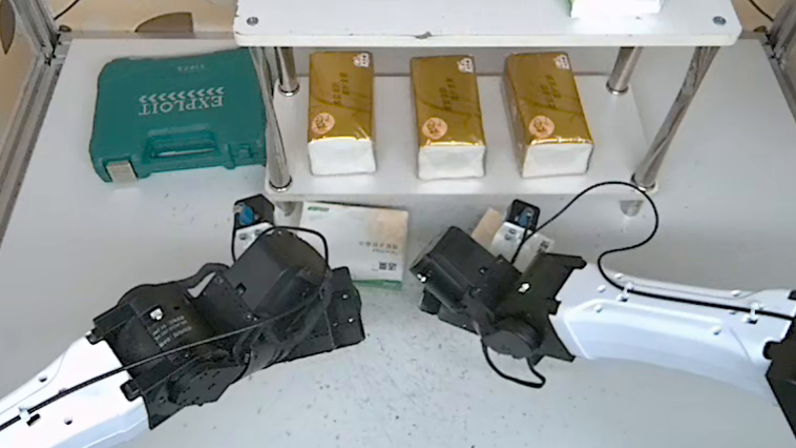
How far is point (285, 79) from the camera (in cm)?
105.8
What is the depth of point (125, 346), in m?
0.514
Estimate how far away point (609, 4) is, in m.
0.751
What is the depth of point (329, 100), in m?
0.971
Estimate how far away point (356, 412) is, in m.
0.867
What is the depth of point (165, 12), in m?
1.219
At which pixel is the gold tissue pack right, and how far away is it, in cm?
(552, 133), 93.5 cm
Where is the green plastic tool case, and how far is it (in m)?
(183, 110), 1.070 m
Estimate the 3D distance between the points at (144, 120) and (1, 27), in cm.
28.5
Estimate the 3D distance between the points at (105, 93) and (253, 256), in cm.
62.1
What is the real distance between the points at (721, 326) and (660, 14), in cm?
35.1
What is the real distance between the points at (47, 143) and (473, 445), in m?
0.706
